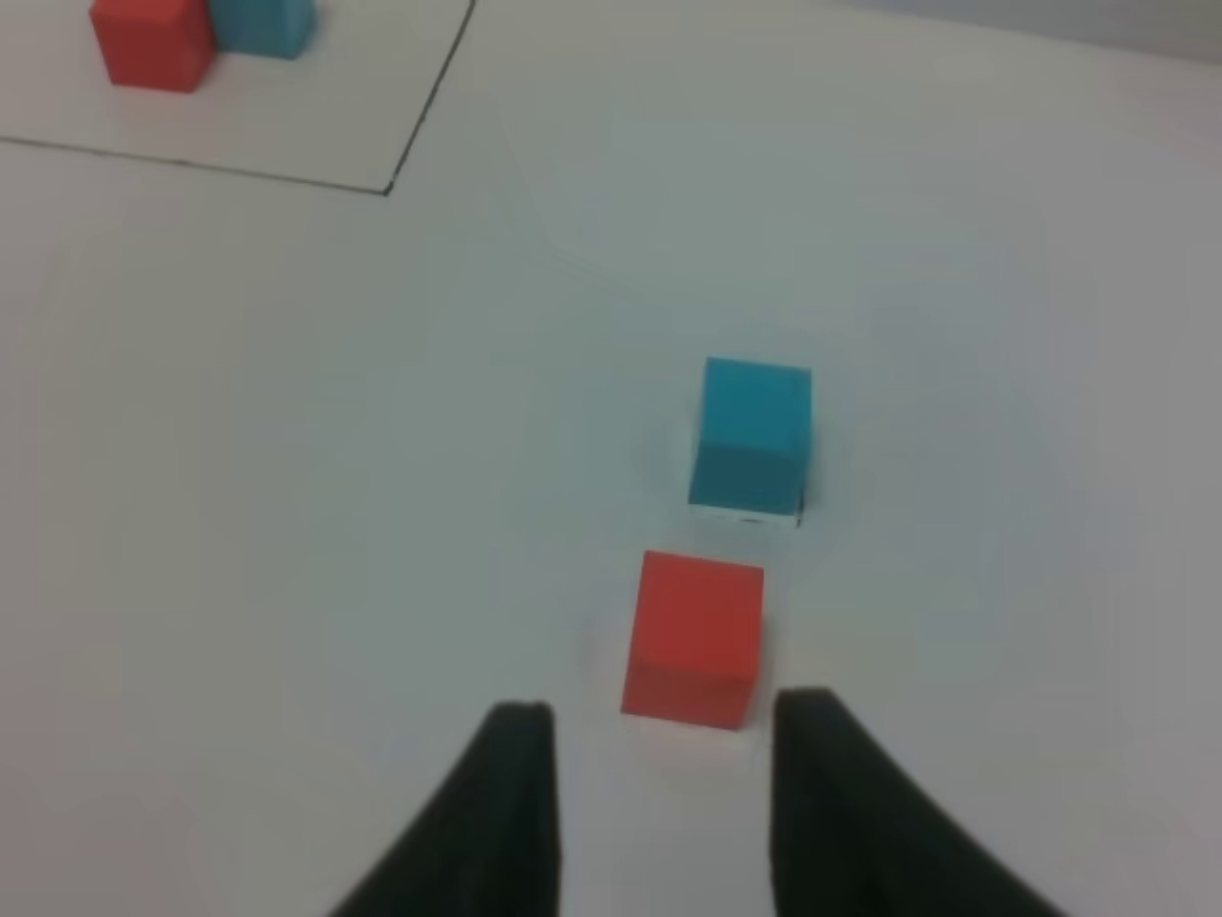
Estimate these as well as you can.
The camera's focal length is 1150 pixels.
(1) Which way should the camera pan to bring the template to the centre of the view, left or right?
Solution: left
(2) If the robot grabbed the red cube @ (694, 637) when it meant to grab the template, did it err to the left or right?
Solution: right
